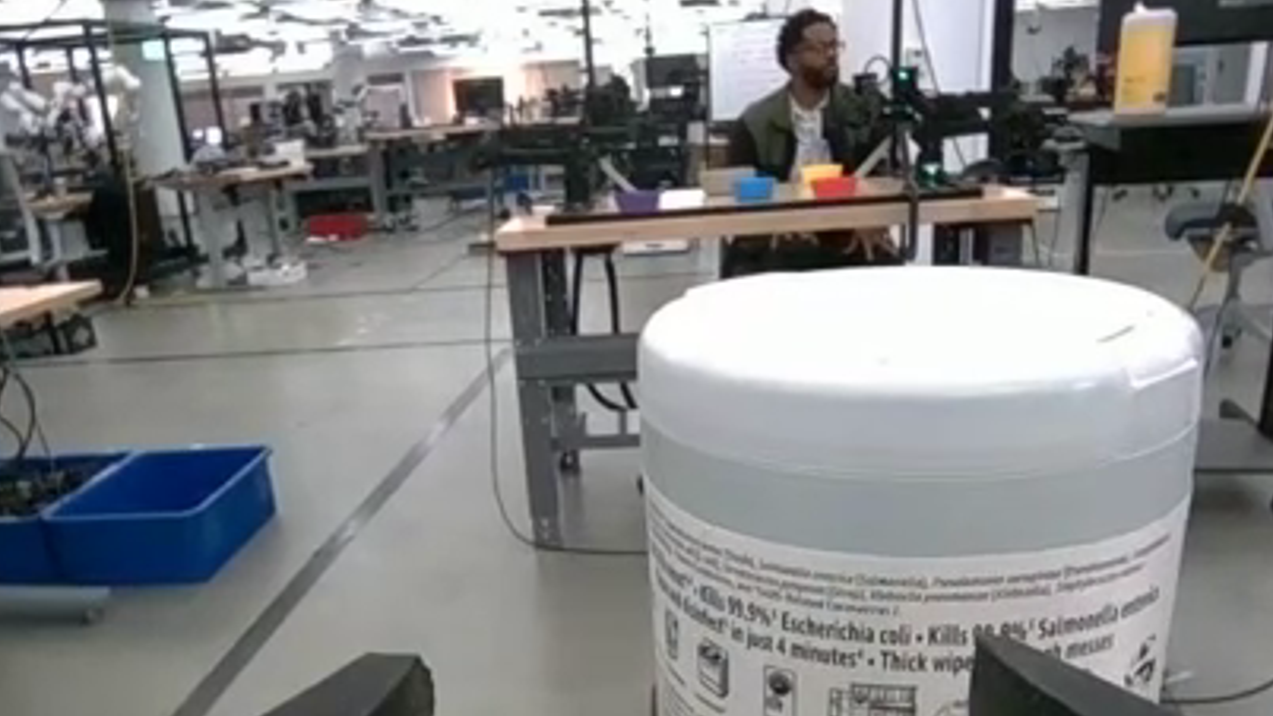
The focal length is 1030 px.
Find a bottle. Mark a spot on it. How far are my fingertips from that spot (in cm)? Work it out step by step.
Where the fingertips would meet: at (693, 671), depth ≈ 11.0 cm
Bottle: at (1147, 26), depth ≈ 215.7 cm
Ahead = object depth - fingertip depth = 215.7 - 11.0 = 204.7 cm
Right of the fingertips ≈ 115.8 cm
Down from the fingertips ≈ -100.7 cm
Total distance = √(ahead² + right² + down²) = √(204.7² + 115.8² + (-100.7)²) = 255.8 cm
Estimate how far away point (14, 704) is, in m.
2.074
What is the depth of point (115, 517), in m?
2.541
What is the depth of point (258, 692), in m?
2.061
